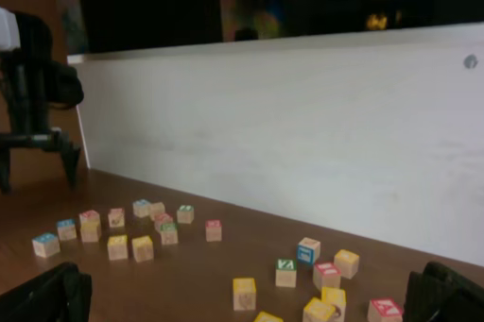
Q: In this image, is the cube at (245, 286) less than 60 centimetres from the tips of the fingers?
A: Yes.
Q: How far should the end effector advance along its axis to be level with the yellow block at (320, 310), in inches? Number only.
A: 8.1
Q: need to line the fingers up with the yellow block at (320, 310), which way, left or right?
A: right
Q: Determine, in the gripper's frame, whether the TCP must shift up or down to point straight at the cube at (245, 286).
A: down
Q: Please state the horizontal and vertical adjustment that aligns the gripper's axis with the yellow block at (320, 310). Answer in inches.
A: right: 4.3; down: 9.9
